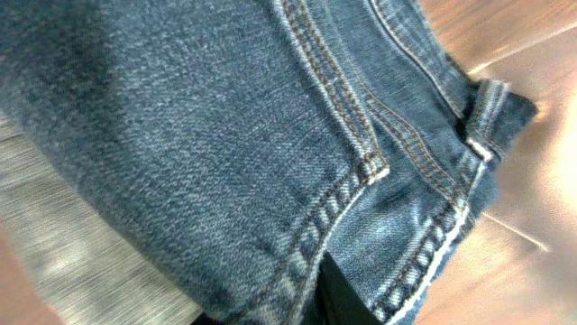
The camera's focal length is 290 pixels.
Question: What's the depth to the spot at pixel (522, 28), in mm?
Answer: 229 mm

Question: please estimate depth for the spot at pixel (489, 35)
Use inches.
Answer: 9.0 in

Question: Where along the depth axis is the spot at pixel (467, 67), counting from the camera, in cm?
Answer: 23.0 cm

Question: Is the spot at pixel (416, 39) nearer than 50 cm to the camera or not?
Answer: yes

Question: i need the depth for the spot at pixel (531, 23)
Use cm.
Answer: 22.9 cm

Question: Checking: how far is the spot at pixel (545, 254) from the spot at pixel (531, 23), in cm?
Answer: 19.2 cm

